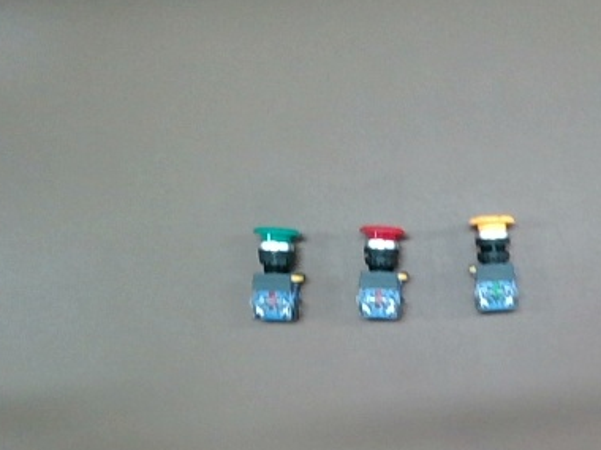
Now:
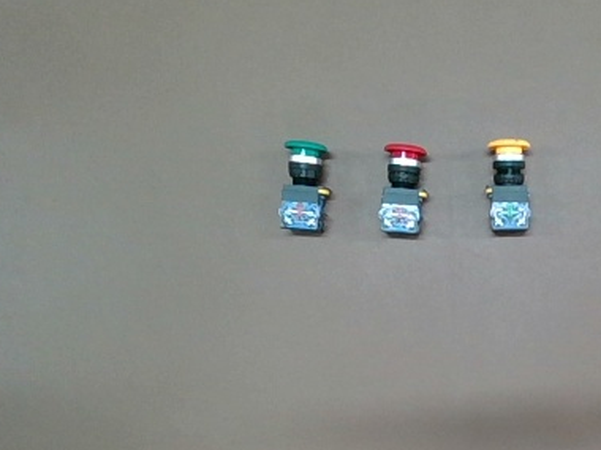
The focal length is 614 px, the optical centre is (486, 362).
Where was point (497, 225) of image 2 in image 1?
[483, 305]
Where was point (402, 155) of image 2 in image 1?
[378, 238]
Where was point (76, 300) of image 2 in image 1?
[39, 402]
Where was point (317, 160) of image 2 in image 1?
[288, 246]
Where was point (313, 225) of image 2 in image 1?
[287, 314]
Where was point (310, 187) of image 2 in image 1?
[282, 274]
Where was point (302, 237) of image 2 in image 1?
[276, 327]
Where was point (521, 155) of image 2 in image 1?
[505, 231]
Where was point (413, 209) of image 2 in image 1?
[393, 292]
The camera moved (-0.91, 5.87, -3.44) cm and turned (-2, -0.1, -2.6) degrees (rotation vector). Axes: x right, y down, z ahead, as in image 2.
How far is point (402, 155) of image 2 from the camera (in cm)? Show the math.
Same point in image 1: (378, 238)
Lens distortion: small
With the camera's turn undone = (378, 238) rotated by (2, 0.1, 2.6) degrees = (385, 211)
Disparity in y = 211 - 155 = 56 px
Pixels from centre = 211 - 362 = -151 px
Depth = (focal length · move down - pixels from centre · move ahead) / disparity = (614 · 5.87 - (-151) · (-3.44)) / 56 = (3604.18 - 519.44) / 56 = 3084.74 / 56 = 55.1 cm
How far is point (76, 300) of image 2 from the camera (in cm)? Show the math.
Same point in image 1: (39, 402)
Lens distortion: small
With the camera's turn undone = (39, 402) rotated by (2, 0.1, 2.6) degrees = (40, 360)
Disparity in y = 360 - 300 = 60 px
Pixels from centre = 360 - 362 = -2 px
Depth = (focal length · move down - pixels from centre · move ahead) / disparity = (614 · 5.87 - (-2) · (-3.44)) / 60 = (3604.18 - 6.88) / 60 = 3597.3 / 60 = 60.0 cm
